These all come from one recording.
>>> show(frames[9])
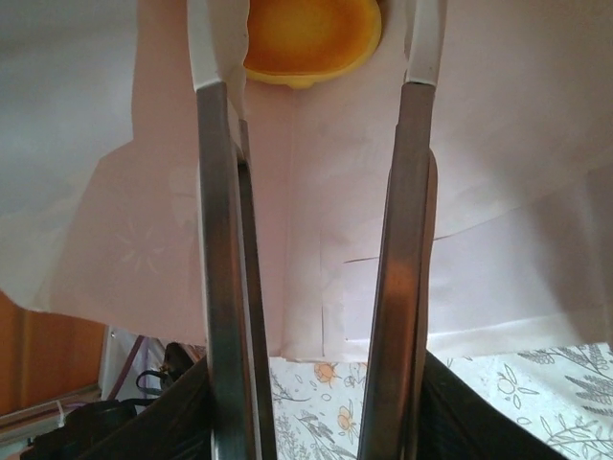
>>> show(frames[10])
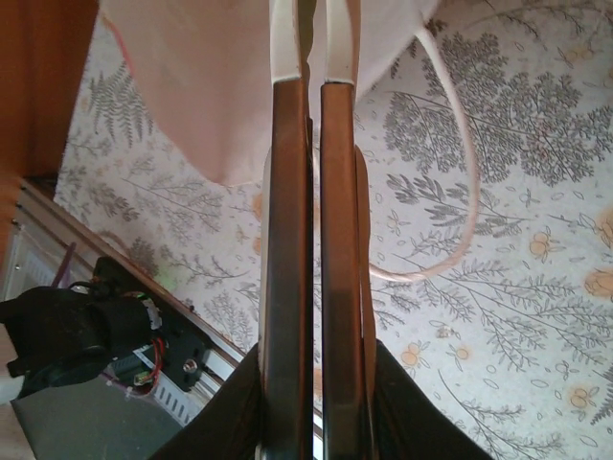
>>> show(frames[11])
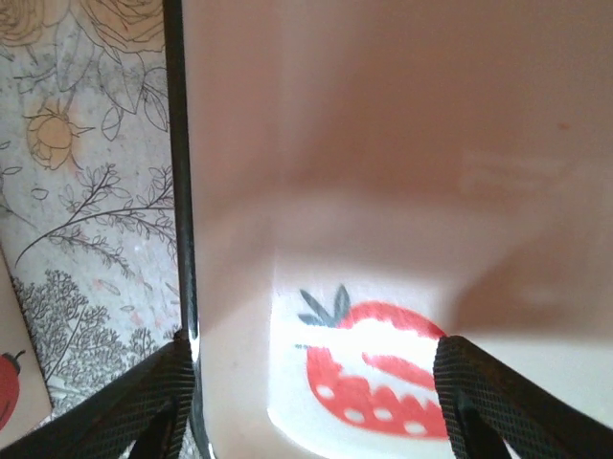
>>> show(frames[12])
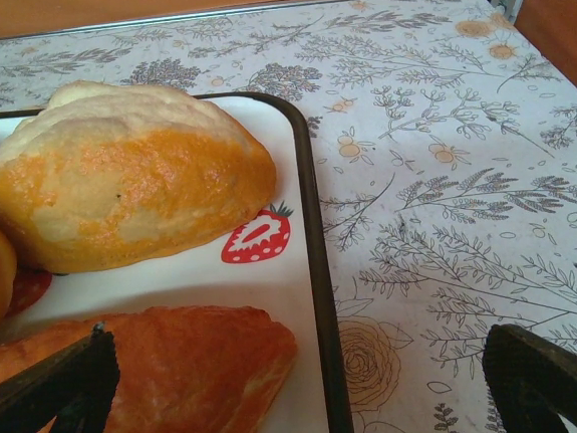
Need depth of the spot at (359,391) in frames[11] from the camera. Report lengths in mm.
116

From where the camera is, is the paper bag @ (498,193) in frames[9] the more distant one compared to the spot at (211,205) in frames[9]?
yes

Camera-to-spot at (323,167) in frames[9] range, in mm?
262

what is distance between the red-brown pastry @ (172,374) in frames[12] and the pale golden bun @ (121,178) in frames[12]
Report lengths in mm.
84

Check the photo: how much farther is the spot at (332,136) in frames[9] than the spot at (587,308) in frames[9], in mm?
89

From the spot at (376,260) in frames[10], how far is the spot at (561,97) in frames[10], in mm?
175

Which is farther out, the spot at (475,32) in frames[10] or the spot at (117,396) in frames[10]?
spot at (117,396) in frames[10]

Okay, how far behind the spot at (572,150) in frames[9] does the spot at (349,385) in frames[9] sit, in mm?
97

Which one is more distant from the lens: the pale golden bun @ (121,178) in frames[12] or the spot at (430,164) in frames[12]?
spot at (430,164) in frames[12]

